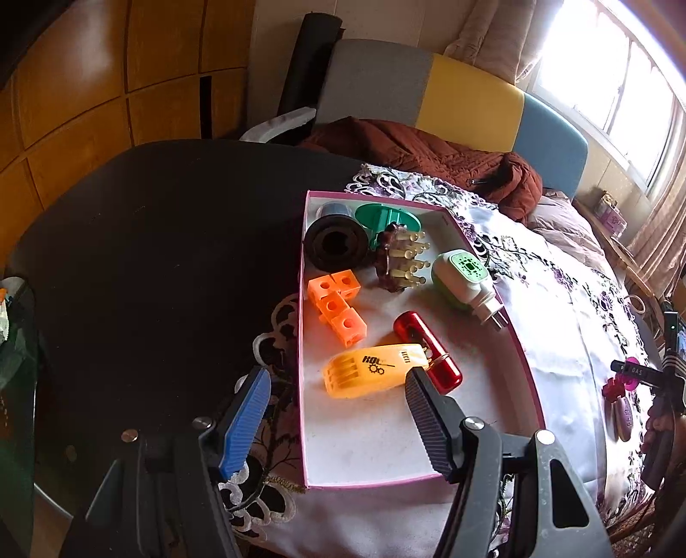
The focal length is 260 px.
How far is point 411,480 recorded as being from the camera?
4.82 inches

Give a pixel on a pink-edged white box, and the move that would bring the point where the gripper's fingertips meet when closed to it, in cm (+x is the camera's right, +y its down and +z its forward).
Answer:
(386, 451), offset (3.3, 6.6, 2.3)

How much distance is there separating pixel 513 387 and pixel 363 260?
0.184 metres

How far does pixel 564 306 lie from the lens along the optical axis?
0.299m

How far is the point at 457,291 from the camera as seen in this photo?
0.219 m

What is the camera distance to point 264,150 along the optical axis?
0.440 meters

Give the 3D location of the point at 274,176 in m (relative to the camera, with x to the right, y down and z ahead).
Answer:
(-0.098, -0.192, 0.370)

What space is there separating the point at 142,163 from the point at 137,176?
7.5 centimetres

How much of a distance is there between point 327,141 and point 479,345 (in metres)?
0.740

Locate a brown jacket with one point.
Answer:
(429, 155)

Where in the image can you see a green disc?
[386, 217]

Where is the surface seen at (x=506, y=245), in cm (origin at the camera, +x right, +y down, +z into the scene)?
(27.1, -8.7, 35.3)

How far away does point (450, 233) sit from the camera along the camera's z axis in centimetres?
30.6

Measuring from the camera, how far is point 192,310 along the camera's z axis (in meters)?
0.204

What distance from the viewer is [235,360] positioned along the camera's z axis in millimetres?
183

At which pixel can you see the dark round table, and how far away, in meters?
[150, 258], 0.234 meters

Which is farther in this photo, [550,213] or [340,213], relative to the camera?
[550,213]

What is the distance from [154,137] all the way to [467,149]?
108.0 cm

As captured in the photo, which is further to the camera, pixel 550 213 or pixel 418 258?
pixel 550 213

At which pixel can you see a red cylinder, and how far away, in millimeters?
[429, 352], 181 millimeters

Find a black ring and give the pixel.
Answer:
(337,247)

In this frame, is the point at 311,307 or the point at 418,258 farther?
the point at 418,258

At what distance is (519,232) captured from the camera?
0.401 metres
